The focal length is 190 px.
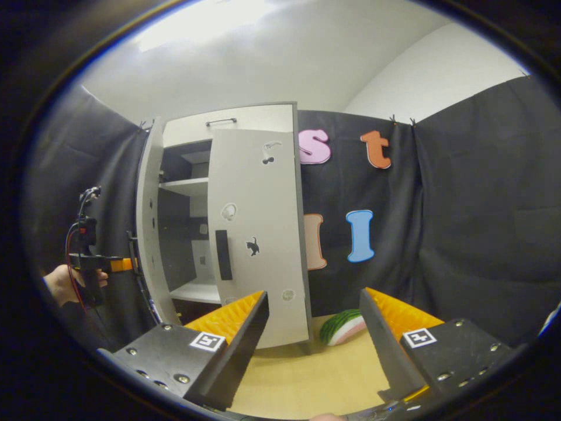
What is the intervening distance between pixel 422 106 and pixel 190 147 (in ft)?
5.079

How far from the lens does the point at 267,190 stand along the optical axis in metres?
0.525

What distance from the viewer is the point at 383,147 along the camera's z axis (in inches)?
37.53

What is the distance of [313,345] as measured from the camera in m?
0.645

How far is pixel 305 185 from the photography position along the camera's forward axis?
2.984 feet

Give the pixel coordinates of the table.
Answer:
(311, 380)

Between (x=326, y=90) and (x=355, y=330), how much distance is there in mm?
2737

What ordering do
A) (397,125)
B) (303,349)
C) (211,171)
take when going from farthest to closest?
(397,125) → (303,349) → (211,171)

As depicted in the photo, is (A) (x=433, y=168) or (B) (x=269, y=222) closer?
(B) (x=269, y=222)

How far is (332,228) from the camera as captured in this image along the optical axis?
90.6 centimetres

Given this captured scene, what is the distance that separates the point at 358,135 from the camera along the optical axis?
0.951m

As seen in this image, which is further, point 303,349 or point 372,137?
point 372,137

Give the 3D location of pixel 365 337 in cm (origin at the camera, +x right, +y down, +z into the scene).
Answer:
(37.5, 69.9, 63.6)

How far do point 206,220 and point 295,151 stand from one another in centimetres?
55.4

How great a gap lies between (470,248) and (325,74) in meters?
2.339

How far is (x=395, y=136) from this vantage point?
0.960 meters

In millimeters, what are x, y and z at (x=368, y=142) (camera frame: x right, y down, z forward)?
(498, -457, 945)

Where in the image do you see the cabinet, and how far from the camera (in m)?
[188, 204], 0.808 m

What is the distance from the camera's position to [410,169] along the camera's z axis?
92.5cm
